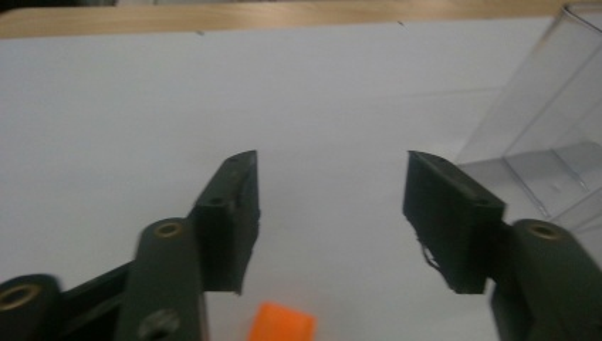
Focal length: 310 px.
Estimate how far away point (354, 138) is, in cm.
21.0
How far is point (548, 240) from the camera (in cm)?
6.3
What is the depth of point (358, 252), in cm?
15.9
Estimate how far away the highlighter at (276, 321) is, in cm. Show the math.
Actual size ≈ 2.5 cm
Edge pixels: (253, 321), (315, 321)
Size in pixels = 315 - 253 = 62 px
Depth = focal length × actual size / size in pixels = 310 × 2.5 / 62 = 12.5 cm
